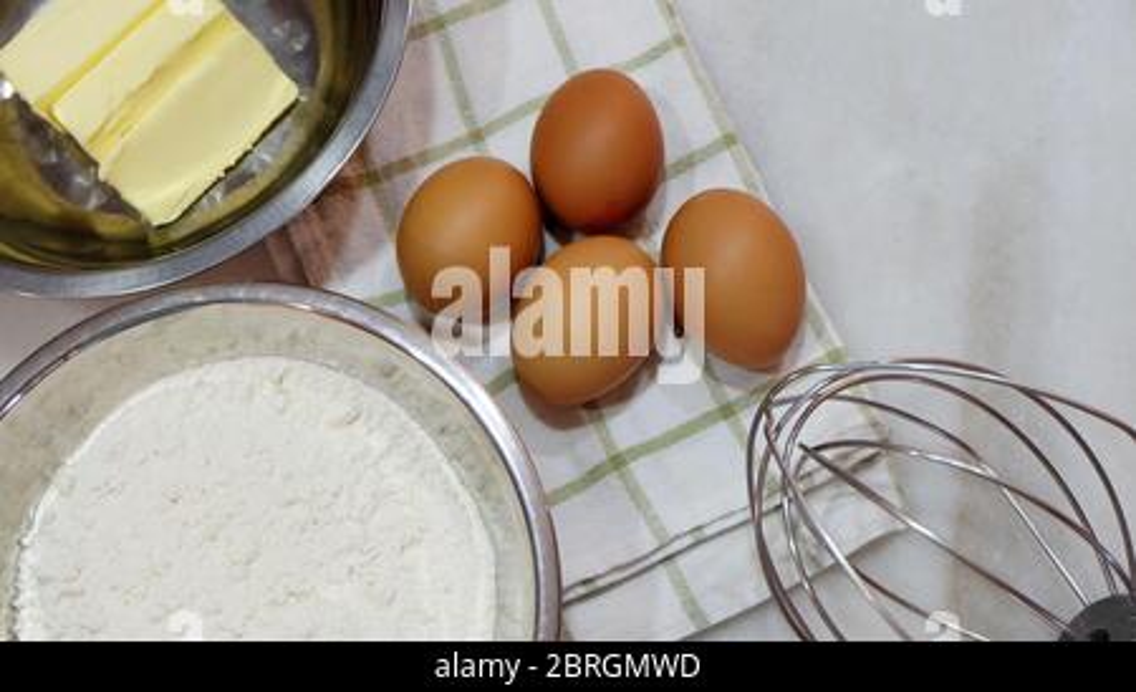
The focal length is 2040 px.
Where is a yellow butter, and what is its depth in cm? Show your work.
Pixel: (193, 119)
Edges: (119, 193), (263, 49)
Size in the image = √((263 − 119)² + (193 − 49)²) = 204 px
Physical size ≈ 6.6 cm
Distance from the camera = focal length × physical size ÷ size in the image = 2040 × 6.6 ÷ 204 = 66.0 cm
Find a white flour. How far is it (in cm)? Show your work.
Pixel: (258, 521)
Edges: (36, 521), (480, 521)
Size in the image = 480 − 36 = 444 px
Physical size ≈ 13.3 cm
Distance from the camera = focal length × physical size ÷ size in the image = 2040 × 13.3 ÷ 444 = 61.1 cm
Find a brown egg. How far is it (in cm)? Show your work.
Pixel: (740, 276)
Edges: (708, 193), (776, 364)
Size in the image = √((776 − 708)² + (364 − 193)²) = 184 px
Physical size ≈ 5.8 cm
Distance from the camera = focal length × physical size ÷ size in the image = 2040 × 5.8 ÷ 184 = 64.3 cm
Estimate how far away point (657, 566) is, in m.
0.66
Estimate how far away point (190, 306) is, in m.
0.60
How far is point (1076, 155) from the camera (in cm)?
70.2
